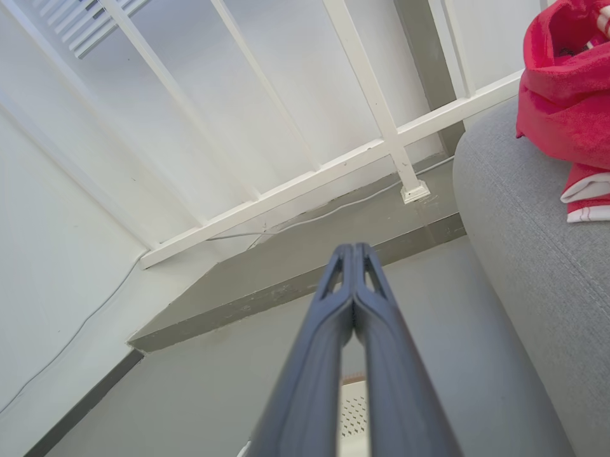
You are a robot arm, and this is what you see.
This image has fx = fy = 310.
lens-to-pixel (21, 221) distance (millimeters): 857
lens-to-pixel (27, 87) distance (millimeters): 813
lens-to-pixel (66, 63) distance (millimeters): 842
lens-to-pixel (469, 75) distance (millimeters): 642
lens-to-pixel (23, 194) distance (millimeters): 849
